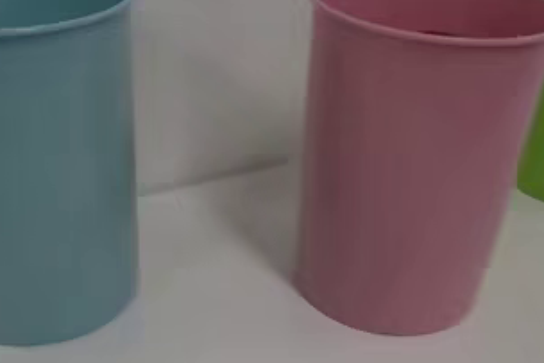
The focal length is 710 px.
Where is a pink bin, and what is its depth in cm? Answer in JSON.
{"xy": [423, 152], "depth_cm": 42.5}
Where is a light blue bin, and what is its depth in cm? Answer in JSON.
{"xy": [9, 163], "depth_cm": 40.9}
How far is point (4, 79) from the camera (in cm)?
37.7
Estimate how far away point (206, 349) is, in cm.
49.9
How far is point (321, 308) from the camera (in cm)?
53.5
